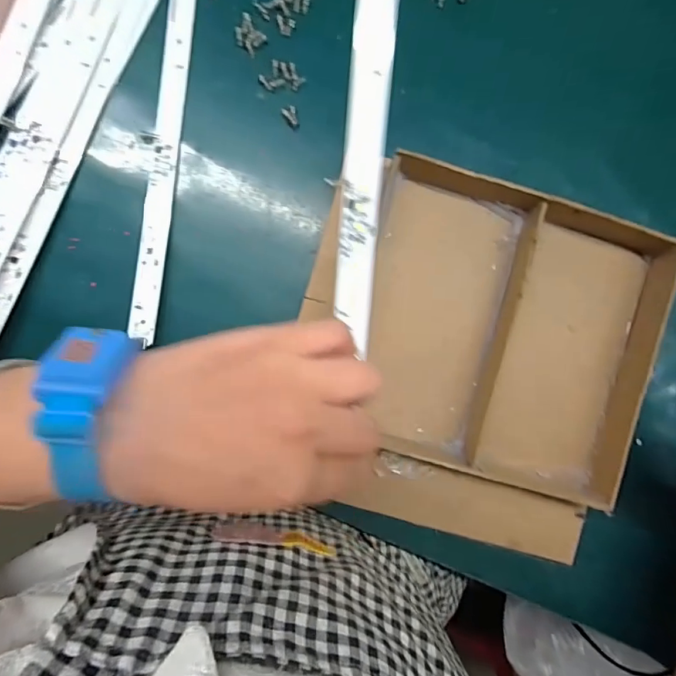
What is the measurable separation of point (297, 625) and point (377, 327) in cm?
19.9

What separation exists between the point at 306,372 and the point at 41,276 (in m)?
0.247

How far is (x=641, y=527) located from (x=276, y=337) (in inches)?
13.85

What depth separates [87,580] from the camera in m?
0.198

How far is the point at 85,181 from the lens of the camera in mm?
340

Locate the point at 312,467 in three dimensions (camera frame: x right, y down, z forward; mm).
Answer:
(-10, 53, 191)

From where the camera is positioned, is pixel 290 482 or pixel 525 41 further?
pixel 525 41

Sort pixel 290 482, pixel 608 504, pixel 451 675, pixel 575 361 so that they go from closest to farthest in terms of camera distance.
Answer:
pixel 290 482 → pixel 451 675 → pixel 608 504 → pixel 575 361

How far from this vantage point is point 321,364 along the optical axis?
0.677ft

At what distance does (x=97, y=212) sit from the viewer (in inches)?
13.35

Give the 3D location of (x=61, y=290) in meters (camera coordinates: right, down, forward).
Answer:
(-0.197, -0.034, 0.334)

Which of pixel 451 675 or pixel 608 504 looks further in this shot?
pixel 608 504

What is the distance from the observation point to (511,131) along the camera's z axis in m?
0.368

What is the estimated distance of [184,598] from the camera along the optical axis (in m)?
0.208

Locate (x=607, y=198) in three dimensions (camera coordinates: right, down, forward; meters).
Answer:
(0.214, -0.111, 0.360)

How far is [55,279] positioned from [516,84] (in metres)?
0.386

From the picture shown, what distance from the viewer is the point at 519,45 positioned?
36.6cm

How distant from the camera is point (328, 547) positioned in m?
0.280

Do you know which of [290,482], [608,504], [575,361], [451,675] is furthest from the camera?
[575,361]

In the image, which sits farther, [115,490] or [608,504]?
[608,504]

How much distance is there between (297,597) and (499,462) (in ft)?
0.658

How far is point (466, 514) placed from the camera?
0.353m

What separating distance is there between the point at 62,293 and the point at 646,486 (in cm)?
47.6
